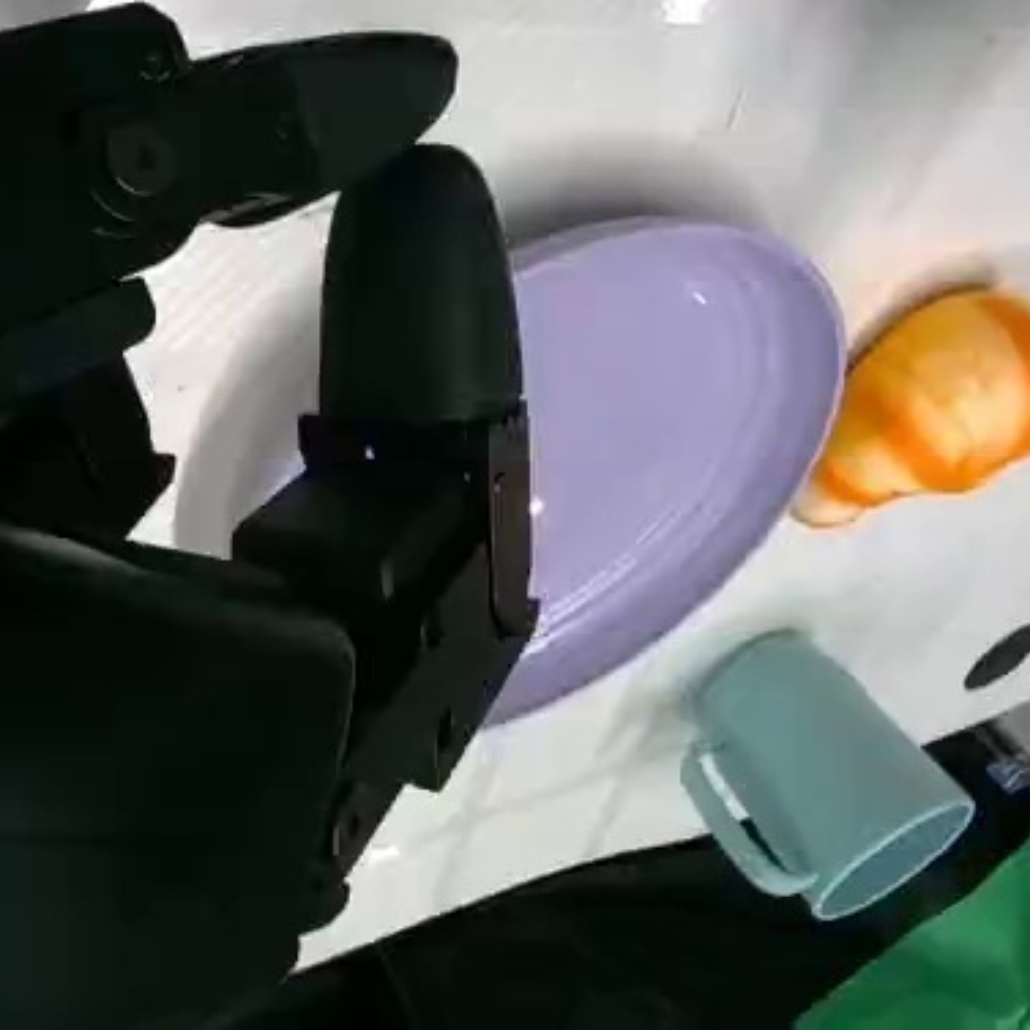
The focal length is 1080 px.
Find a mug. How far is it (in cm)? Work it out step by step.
Location: (826, 771)
Edges: (729, 856), (878, 707)
Size in the image = √((878 − 729)² + (856 − 707)²) = 211 px
Actual size ≈ 8.8 cm
Distance from the camera = focal length × actual size ÷ size in the image = 1080 × 8.8 ÷ 211 = 45.0 cm
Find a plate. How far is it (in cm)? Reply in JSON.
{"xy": [673, 402], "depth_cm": 32.5}
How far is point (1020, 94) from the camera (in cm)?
31.5
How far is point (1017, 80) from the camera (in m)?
0.311
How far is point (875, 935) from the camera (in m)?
0.909
